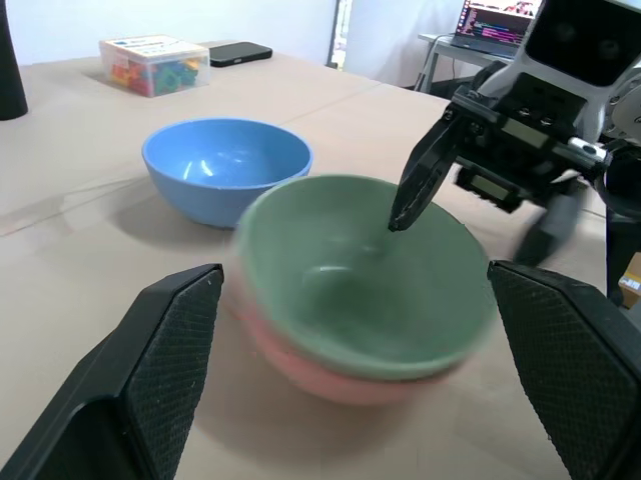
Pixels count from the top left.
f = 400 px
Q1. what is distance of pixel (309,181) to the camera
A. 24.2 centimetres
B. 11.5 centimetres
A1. A. 24.2 centimetres

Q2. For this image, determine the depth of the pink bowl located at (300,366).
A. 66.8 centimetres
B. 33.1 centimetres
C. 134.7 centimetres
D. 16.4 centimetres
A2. D. 16.4 centimetres

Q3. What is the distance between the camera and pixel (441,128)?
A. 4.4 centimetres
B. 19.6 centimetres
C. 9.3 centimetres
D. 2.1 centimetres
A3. B. 19.6 centimetres

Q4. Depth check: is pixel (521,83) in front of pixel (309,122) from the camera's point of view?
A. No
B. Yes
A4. B. Yes

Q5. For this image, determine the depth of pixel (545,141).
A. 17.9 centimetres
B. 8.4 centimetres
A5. A. 17.9 centimetres

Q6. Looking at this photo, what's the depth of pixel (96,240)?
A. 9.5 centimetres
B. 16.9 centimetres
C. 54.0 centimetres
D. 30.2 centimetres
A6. D. 30.2 centimetres

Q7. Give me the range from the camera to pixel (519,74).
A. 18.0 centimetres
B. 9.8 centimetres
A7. A. 18.0 centimetres

